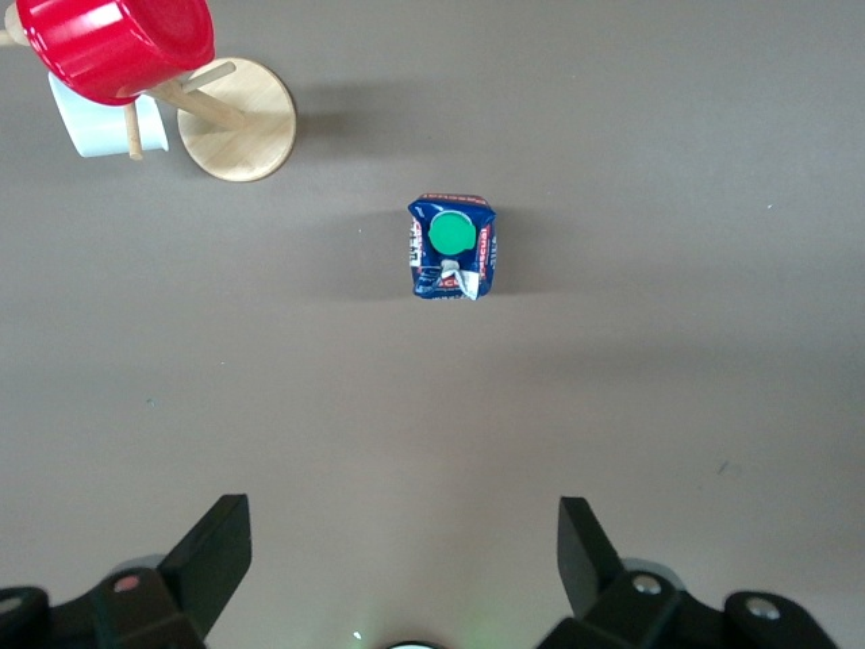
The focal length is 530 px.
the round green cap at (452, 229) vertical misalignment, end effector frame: 11.7 cm up
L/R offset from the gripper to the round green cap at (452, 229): 2.1 cm to the right
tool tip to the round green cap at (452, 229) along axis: 24.0 cm
